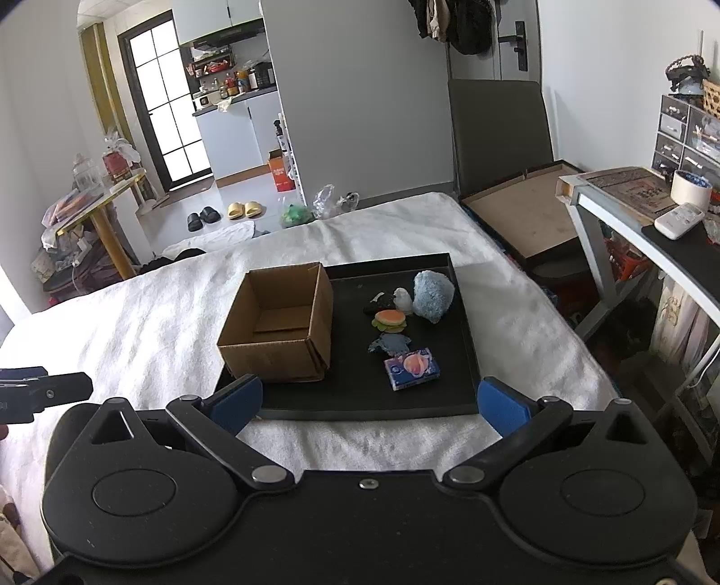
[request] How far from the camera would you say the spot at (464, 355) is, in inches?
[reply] 19.2 in or so.
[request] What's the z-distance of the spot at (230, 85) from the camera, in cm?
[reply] Roughly 228.6 cm.
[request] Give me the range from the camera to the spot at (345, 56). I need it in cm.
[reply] It's 129.6 cm away.
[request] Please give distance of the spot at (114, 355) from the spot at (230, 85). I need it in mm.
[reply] About 2651 mm, straight-line.
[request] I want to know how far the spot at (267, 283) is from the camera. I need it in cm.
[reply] Depth: 58.4 cm.
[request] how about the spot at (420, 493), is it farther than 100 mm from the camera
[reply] nope
